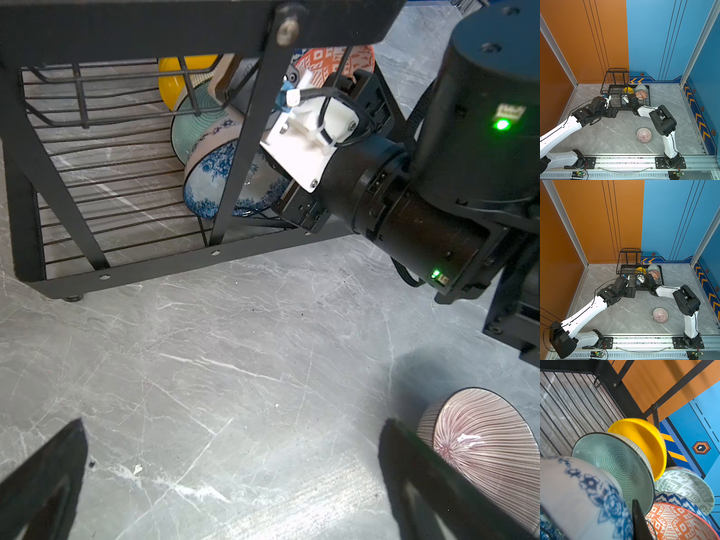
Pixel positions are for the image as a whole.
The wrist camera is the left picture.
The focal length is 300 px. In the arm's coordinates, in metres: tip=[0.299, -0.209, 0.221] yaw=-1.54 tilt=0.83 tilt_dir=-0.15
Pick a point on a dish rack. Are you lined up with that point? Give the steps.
Dish rack: at (150, 271)
Going straight down, the gripper lands at: (188, 401)
Gap right in the picture: about -0.042 m
Gap up in the picture: about 0.103 m
Picture right, in the arm's axes = (cos(yaw), sin(yaw)) = (cos(-1.54), sin(-1.54)) = (0.031, -1.000)
Picture up, in the arm's axes = (-sin(yaw), cos(yaw)) = (1.000, 0.031)
Move = gap right * picture right + gap up * picture up = -0.042 * (0.031, -1.000) + 0.103 * (1.000, 0.031) = (0.102, 0.045) m
Goal = tip + move = (0.299, -0.209) + (0.102, 0.045) = (0.401, -0.164) m
Distance to move = sqrt(0.102^2 + 0.045^2) = 0.111 m
Lined up (within 0.02 m)? 0.111 >= 0.02, so no
